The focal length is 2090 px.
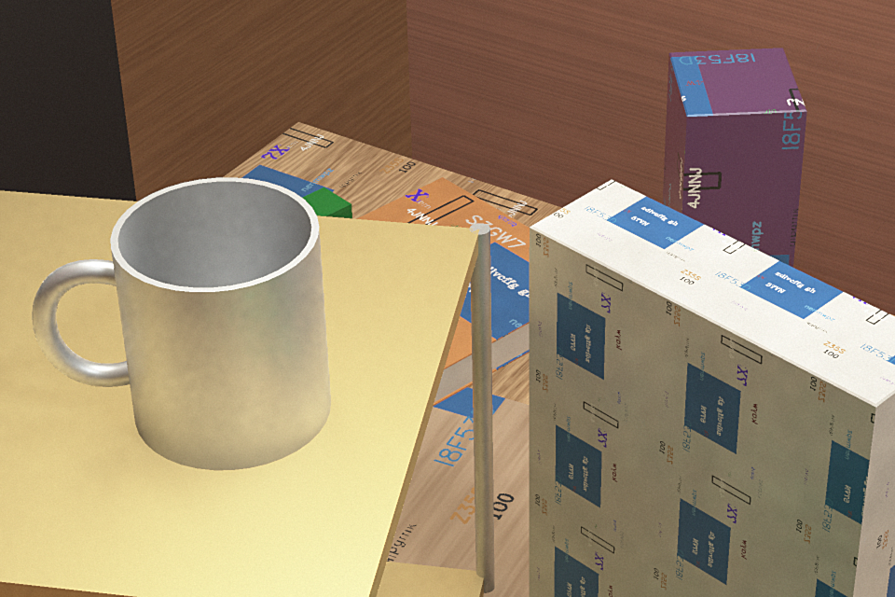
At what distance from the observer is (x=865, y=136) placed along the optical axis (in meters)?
1.48

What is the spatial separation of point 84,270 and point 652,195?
83.2cm

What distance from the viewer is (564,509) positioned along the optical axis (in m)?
0.98

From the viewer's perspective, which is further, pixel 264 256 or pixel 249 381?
pixel 264 256

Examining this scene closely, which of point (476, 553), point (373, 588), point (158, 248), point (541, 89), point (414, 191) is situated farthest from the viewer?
point (541, 89)

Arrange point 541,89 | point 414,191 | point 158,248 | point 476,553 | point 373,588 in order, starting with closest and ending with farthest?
point 373,588
point 158,248
point 476,553
point 414,191
point 541,89

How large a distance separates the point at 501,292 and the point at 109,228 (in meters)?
0.37

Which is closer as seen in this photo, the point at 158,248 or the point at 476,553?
the point at 158,248

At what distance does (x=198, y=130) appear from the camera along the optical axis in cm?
310.1

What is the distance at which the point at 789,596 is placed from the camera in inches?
35.00

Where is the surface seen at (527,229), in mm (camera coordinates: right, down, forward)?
(53, -46, 1385)

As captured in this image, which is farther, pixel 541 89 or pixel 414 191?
pixel 541 89

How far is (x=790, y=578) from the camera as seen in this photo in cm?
88.3

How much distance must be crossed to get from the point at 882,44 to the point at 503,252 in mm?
307

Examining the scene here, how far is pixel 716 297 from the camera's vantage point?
86.3 centimetres

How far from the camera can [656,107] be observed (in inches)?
61.85

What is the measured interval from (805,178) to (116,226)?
0.79 meters

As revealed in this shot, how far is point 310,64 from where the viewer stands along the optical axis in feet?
10.69

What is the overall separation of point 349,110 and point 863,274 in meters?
1.68

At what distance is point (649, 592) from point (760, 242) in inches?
12.17

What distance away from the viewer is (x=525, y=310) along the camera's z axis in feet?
4.30

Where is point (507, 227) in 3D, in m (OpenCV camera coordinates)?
(0.040, -0.047, 1.389)

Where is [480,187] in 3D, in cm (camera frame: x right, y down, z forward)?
(2.3, -7.9, 147.6)
